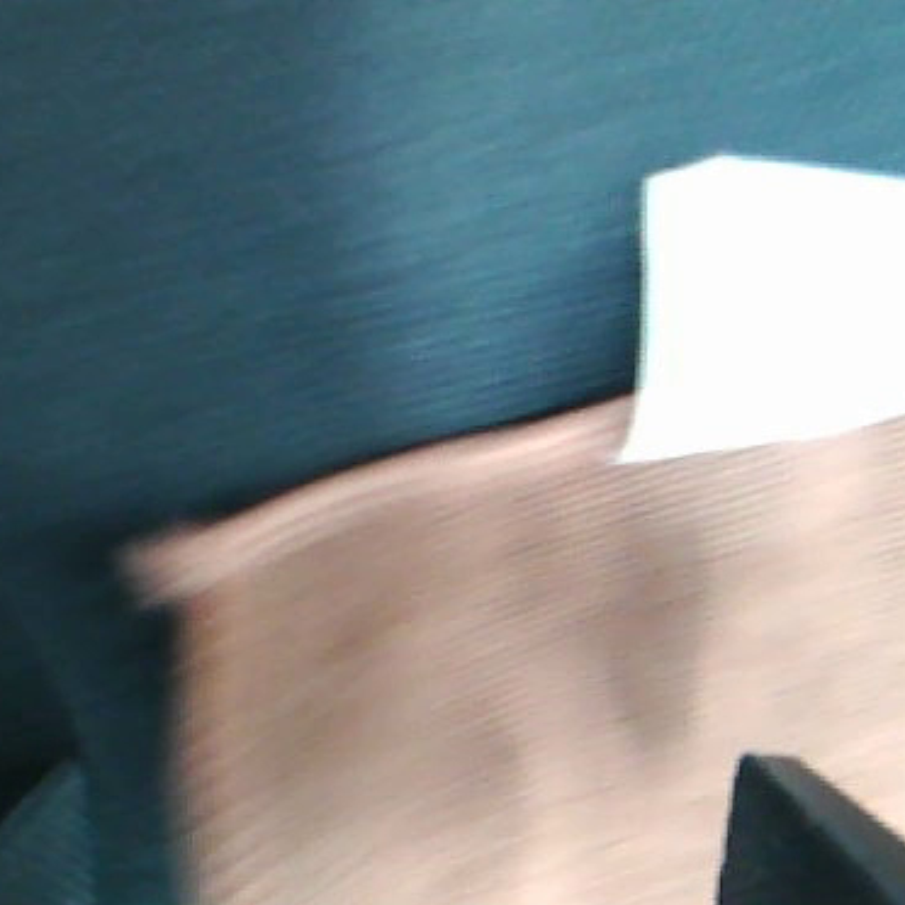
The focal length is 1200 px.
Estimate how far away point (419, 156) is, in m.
0.115
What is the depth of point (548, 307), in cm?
12.3
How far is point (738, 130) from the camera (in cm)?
12.5
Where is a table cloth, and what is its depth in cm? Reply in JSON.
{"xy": [120, 239], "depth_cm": 10.9}
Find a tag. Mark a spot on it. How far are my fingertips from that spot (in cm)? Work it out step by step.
Where the fingertips would meet: at (405, 844), depth ≈ 12.1 cm
Tag: at (779, 305), depth ≈ 13.0 cm
Forward = object depth - fingertip depth = 13.0 - 12.1 = 0.9 cm
Right of the fingertips ≈ 4.0 cm
Down from the fingertips ≈ -5.6 cm
Total distance = √(forward² + right² + down²) = √(0.9² + 4.0² + (-5.6)²) = 6.9 cm
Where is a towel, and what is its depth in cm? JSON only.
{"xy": [606, 658], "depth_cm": 13.4}
